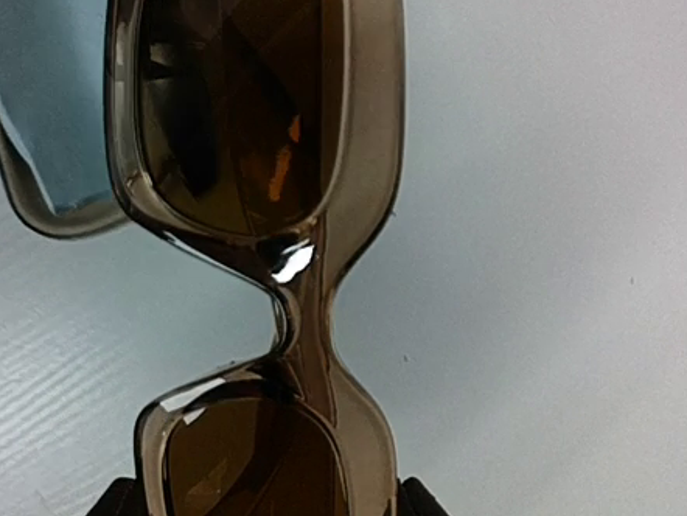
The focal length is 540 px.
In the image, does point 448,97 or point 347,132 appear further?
point 448,97

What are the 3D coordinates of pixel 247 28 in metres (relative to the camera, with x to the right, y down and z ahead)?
(-0.015, -0.036, 0.079)

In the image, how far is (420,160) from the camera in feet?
0.782

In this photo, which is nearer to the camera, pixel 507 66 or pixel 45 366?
pixel 45 366

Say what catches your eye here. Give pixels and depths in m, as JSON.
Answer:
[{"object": "brown sunglasses", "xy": [257, 171], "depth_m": 0.080}]

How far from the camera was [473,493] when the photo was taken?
23.9cm

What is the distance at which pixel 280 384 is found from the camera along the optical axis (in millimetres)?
83

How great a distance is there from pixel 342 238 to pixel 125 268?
141 mm

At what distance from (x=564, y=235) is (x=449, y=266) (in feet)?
0.238

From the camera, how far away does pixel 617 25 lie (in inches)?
11.48

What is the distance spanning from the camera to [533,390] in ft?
0.828

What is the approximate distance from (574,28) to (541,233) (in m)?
0.129

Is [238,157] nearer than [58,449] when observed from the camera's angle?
Yes

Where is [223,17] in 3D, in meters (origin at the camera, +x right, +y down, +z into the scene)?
(-0.019, -0.038, 0.078)

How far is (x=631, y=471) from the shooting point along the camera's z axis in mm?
275

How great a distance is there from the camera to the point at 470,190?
246mm

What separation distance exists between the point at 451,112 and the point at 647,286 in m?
0.159

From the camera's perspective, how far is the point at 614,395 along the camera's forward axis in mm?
271
